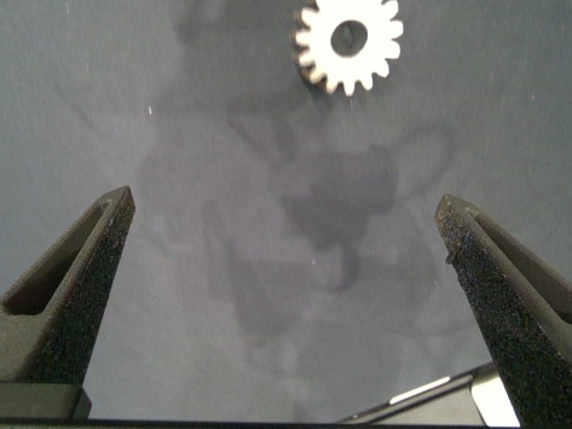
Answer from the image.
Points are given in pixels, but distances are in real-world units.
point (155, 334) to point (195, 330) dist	2.5 cm
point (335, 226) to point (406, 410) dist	21.4 cm
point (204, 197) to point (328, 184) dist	6.5 cm
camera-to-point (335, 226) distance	22.2 cm
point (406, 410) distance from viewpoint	34.2 cm
